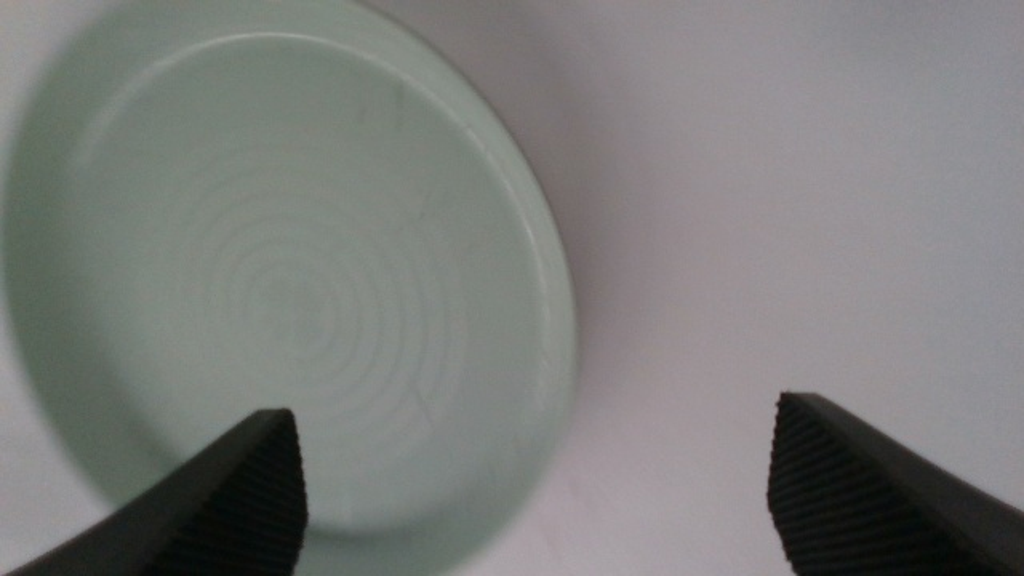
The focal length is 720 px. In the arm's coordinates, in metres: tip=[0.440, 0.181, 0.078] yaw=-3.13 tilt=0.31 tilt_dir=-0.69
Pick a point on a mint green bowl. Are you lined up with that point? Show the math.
Mint green bowl: at (282, 248)
Where the gripper would land: (604, 364)
Error right in the image ≈ -0.094 m
Error up in the image ≈ 0.030 m
Image right, in the arm's axes = (cos(yaw), sin(yaw)) = (cos(-3.13), sin(-3.13)) = (-1.000, -0.012)
Image up, in the arm's axes = (-sin(yaw), cos(yaw)) = (0.012, -1.000)
Move = error right × image right + error up × image up = -0.094 × (-1.000, -0.012) + 0.030 × (0.012, -1.000) = (0.094, -0.029) m
New position = tip + move = (0.440, 0.181) + (0.094, -0.029) = (0.534, 0.152) m
Distance to move = √(0.094² + (-0.029)²) = 0.098 m
Lined up (within 0.02 m)? 0.098 ≥ 0.02, so no
